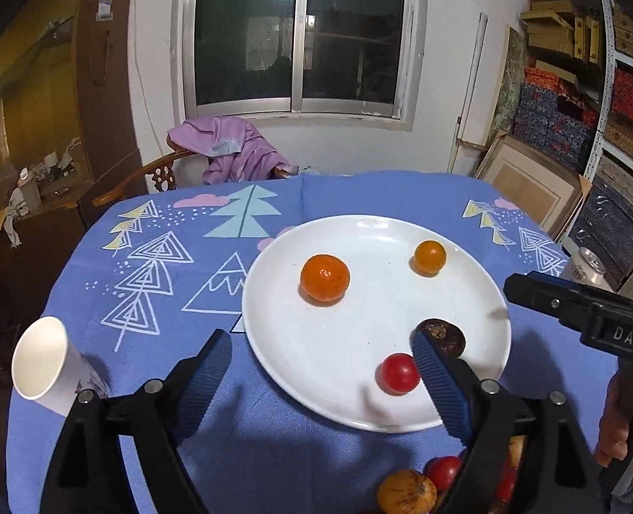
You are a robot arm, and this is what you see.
Ranking point 234,120 and point 519,155 by distance from the camera, which comes out farther?
point 519,155
Ranking point 180,155 and point 498,201 by distance from the camera, which comes out farther?
point 180,155
Ranking point 333,94 and point 494,202 by distance from the camera, which comes out farther?
point 333,94
